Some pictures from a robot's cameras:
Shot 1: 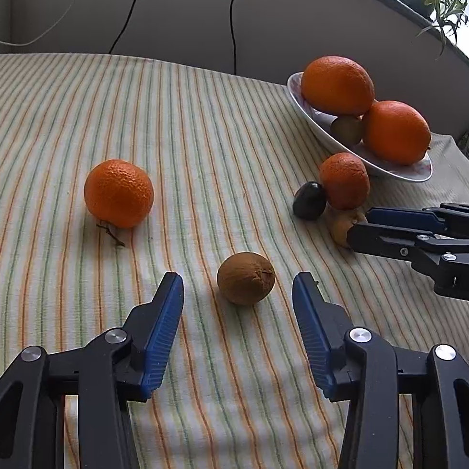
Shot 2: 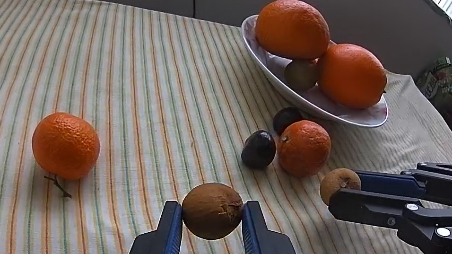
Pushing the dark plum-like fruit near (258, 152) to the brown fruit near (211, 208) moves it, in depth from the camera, closer
